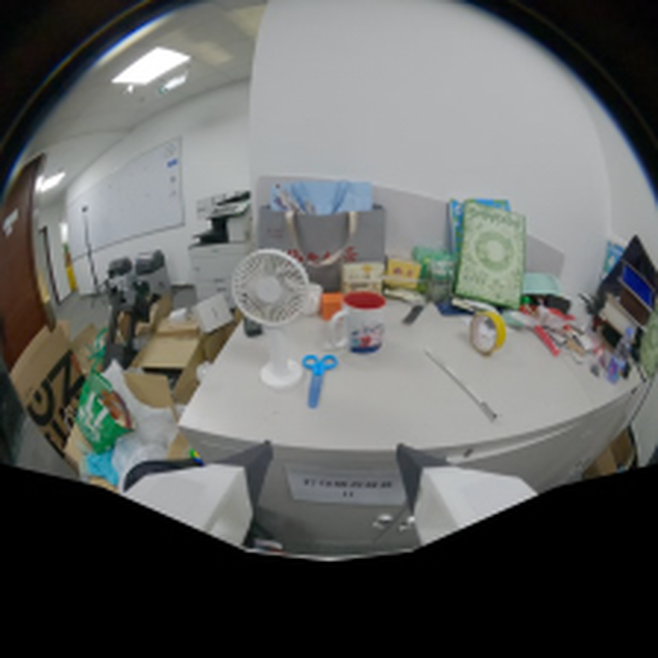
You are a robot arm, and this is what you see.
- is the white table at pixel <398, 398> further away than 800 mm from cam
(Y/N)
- N
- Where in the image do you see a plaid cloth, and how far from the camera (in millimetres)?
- This photo doesn't show any plaid cloth.
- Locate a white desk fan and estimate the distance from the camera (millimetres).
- <274, 312>, 360 mm
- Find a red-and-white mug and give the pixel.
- <362, 321>
